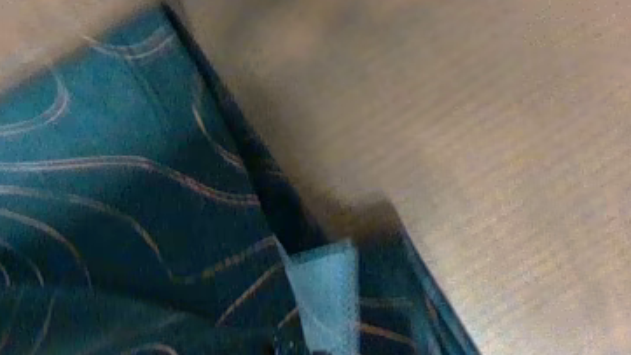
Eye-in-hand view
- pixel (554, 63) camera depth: 19.3 cm
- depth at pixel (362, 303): 19.3 cm
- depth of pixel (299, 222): 19.1 cm
